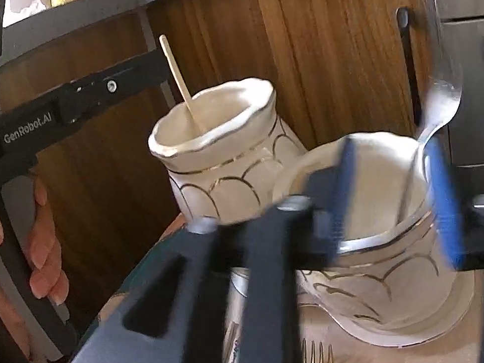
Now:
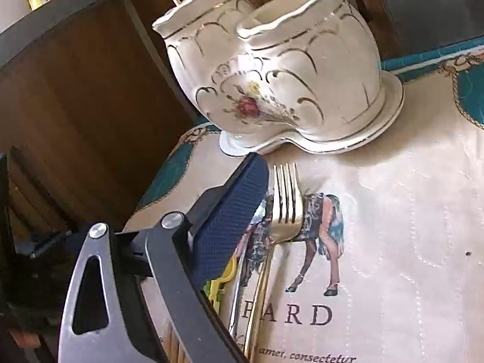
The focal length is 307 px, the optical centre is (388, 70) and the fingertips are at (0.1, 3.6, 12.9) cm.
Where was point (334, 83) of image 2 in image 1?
[406, 299]
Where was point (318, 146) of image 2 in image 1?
[363, 334]
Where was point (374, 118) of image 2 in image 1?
[437, 315]
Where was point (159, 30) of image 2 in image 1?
[160, 159]
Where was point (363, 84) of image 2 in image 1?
[439, 295]
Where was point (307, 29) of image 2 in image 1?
[392, 256]
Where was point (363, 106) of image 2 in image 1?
[430, 311]
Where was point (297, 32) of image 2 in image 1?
[378, 259]
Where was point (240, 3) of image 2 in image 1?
[280, 143]
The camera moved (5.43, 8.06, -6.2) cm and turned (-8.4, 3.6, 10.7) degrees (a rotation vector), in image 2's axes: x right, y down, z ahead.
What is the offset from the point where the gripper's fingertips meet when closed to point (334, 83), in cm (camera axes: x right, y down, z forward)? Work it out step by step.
Same point in image 1: (406, 299)
Lens distortion: too large to triangulate
Depth by eye ≈ 19.0 cm
Right of the camera = (x − centre x) × depth / focal length = (334 − 388) × 19.0 / 307 = -3.3 cm
Down from the camera = (y − centre y) × depth / focal length = (83 − 70) × 19.0 / 307 = 0.8 cm
Offset = (right, down, depth) − fingertips = (-3.3, 0.8, 19.0) − (0.1, 3.6, 12.9) = (-3.4, -2.8, 6.1) cm
If I closed now, would that point be between the fingertips? no
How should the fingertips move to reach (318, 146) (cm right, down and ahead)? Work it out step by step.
Same point in image 1: (363, 334)
Lens distortion: too large to triangulate
Depth by eye ≈ 21.4 cm
Right of the camera ≈ -5.1 cm
Down from the camera ≈ 5.5 cm
Offset = (right, down, depth) − fingertips = (-5.1, 5.5, 21.4) − (0.1, 3.6, 12.9) = (-5.2, 1.9, 8.5) cm
If I closed now, would that point be between the fingertips? no
